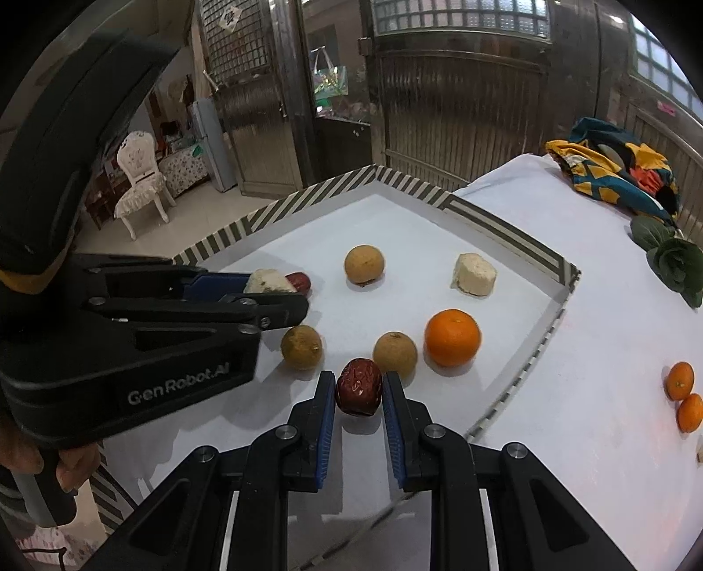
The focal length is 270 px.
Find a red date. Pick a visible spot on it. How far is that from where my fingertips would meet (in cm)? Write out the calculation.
Where the fingertips would meet: at (356, 386), depth ≈ 12.9 cm
Red date: at (357, 395), depth ≈ 11.2 cm
Forward = object depth − fingertip depth = 11.2 − 12.9 = -1.7 cm
Right of the fingertips ≈ 0.0 cm
Down from the fingertips ≈ -0.1 cm
Total distance = √(forward² + right² + down²) = √((-1.7)² + 0.0² + (-0.1)²) = 1.7 cm
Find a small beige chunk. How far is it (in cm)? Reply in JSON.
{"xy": [474, 276], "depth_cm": 16.7}
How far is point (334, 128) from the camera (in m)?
1.328
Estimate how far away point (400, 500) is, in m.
0.104
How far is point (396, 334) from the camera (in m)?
0.140
